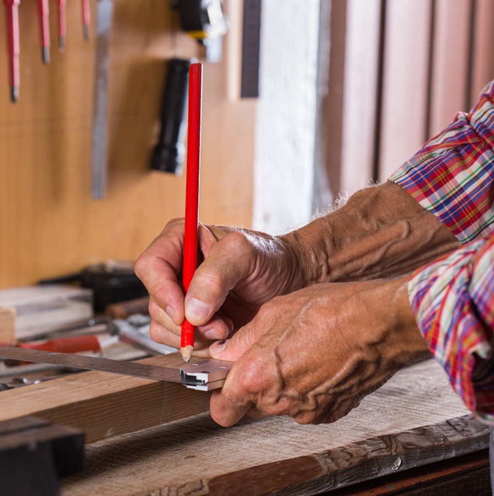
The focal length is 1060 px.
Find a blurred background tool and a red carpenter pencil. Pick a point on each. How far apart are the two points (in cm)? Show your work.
Blurred background tool: at (173, 119), depth ≈ 106.4 cm
Red carpenter pencil: at (191, 198), depth ≈ 63.5 cm
Gap across the image ≈ 10.7 cm
Depth gap = 106.4 - 63.5 = 42.9 cm
Straight-line distance = √(gap across the image² + depth gap²) = √(10.7² + 42.9²) = 44.2 cm
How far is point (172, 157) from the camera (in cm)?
107.2
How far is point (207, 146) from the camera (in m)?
1.166
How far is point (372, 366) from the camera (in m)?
0.588
